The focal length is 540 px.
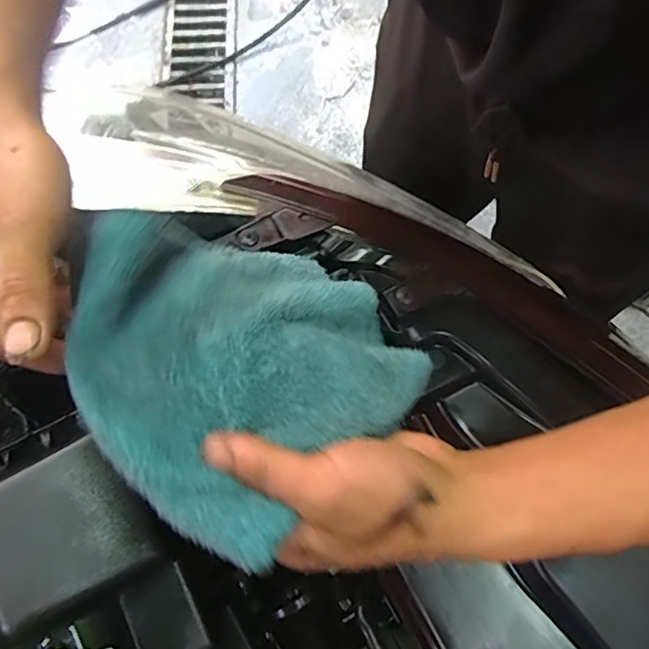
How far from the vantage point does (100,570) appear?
0.32 metres

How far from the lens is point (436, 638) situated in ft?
1.29

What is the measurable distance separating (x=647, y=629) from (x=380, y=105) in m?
0.54

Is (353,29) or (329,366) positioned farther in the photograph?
(353,29)

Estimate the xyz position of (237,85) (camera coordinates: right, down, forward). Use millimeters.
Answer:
(-231, -637, 1452)

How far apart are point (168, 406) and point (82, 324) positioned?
0.195ft

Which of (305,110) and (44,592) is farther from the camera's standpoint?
(305,110)

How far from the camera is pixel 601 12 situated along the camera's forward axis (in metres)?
0.22

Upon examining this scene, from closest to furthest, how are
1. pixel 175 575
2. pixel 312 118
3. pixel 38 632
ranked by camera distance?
pixel 38 632
pixel 175 575
pixel 312 118

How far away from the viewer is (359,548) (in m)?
0.23

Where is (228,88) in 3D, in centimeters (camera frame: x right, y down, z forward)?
(-25.8, -63.2, 145.5)

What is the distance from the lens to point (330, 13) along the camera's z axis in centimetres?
151.4

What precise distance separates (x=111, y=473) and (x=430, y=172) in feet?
1.54

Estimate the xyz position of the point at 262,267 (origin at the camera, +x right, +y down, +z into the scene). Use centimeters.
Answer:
(-3.9, -3.6, 34.6)

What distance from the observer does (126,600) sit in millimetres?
349

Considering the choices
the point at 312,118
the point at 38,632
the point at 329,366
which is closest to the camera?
the point at 329,366

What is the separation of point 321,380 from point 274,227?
158 millimetres

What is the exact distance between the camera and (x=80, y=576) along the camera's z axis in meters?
0.32

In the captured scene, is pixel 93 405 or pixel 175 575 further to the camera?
pixel 175 575

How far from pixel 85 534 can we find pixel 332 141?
3.982 ft

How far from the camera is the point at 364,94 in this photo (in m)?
1.41

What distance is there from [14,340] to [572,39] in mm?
276

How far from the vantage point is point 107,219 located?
0.28m
